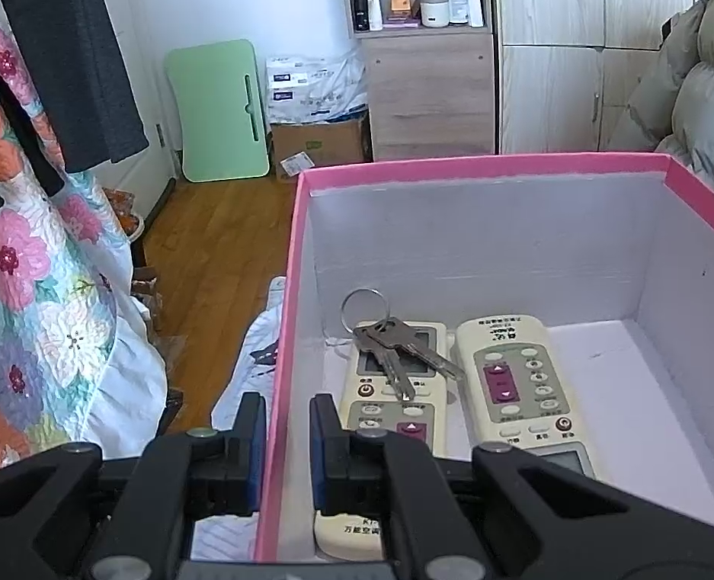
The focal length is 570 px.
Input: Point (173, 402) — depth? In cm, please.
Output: 122.6 cm
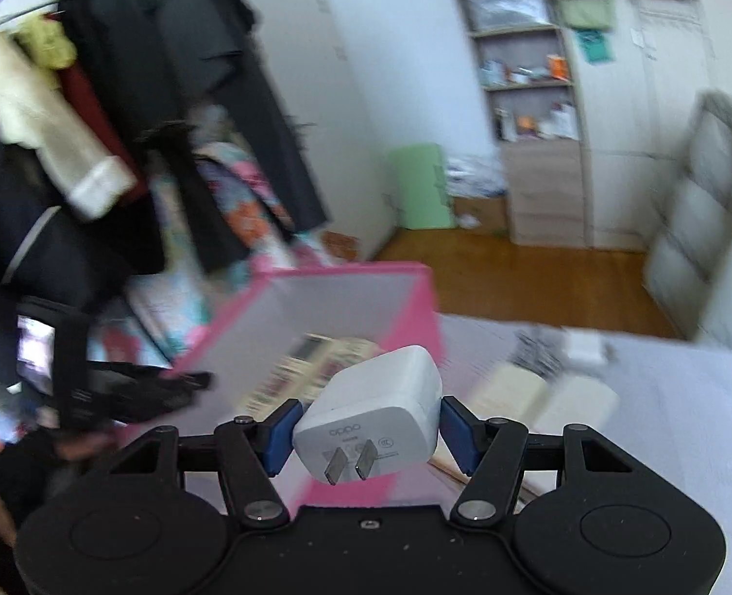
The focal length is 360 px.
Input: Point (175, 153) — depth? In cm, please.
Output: 89.2 cm
